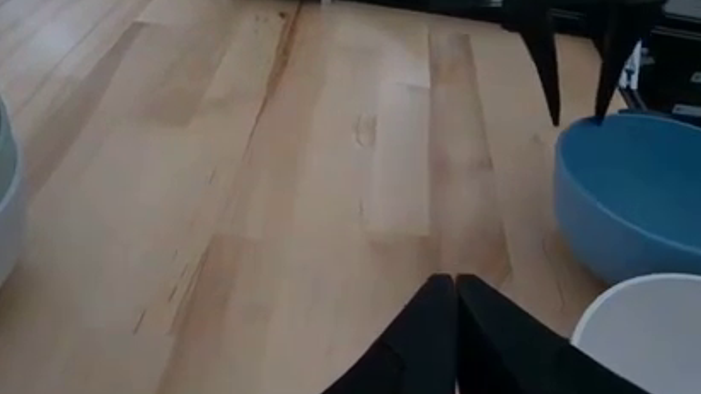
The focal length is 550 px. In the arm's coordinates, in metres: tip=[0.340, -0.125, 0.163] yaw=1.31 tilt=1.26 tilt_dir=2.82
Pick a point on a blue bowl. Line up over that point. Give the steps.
Blue bowl: at (672, 203)
Going straight down, the gripper lands: below the picture
Gap right in the picture ≈ 0.196 m
Gap up in the picture ≈ 0.231 m
Picture right, in the arm's axes = (cos(yaw), sin(yaw)) = (cos(1.31), sin(1.31)) = (0.258, 0.966)
Picture up, in the arm's axes = (-sin(yaw), cos(yaw)) = (-0.966, 0.258)
Move = gap right × picture right + gap up × picture up = 0.196 × (0.258, 0.966) + 0.231 × (-0.966, 0.258) = (-0.173, 0.249) m
Target = tip + move = (0.340, -0.125) + (-0.173, 0.249) = (0.167, 0.124) m
Length of the move = √((-0.173)² + 0.249²) = 0.303 m
Lined up to begin with (within 0.02 m)? 0.303 ≥ 0.02, so no
